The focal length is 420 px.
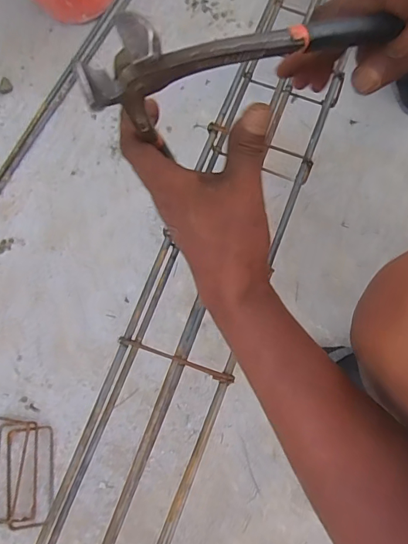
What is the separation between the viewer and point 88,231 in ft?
2.724

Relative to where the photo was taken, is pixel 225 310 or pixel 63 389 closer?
pixel 225 310

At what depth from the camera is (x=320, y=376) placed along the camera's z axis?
25.1cm

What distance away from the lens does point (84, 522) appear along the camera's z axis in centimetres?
72.3

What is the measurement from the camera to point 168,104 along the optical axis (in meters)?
0.849

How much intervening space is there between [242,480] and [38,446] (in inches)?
13.64

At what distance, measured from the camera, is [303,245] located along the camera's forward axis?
2.591ft

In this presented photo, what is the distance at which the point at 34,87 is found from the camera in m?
0.911

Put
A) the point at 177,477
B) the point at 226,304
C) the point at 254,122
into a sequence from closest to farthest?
the point at 254,122, the point at 226,304, the point at 177,477

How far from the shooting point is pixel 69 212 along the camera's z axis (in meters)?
0.838

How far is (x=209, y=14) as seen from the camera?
901 millimetres

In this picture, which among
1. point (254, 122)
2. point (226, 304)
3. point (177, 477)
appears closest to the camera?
point (254, 122)

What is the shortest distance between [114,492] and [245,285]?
612 mm

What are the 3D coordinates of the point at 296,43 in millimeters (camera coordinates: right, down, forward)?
(48, -118, 206)

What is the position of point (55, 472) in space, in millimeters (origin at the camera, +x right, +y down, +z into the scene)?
(-238, 331, 740)

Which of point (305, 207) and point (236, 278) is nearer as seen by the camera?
point (236, 278)

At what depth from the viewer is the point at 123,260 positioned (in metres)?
0.809

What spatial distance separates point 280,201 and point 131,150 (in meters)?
0.559

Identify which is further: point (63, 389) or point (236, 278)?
point (63, 389)

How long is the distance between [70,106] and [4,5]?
0.316 metres

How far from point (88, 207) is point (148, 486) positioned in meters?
0.511

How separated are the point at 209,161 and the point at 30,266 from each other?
1.364 feet

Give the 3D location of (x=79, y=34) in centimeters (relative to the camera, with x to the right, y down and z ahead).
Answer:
(-26.1, -51.4, 93.0)
